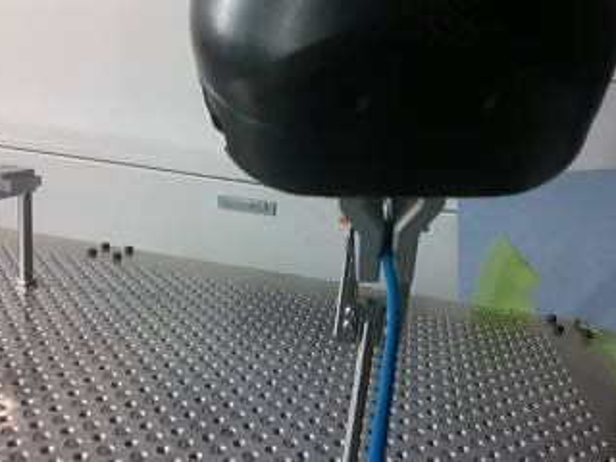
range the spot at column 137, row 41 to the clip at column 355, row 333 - 126 cm
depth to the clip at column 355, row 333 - 27 cm
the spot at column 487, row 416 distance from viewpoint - 42 cm
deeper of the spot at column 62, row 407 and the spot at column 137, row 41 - the spot at column 137, row 41
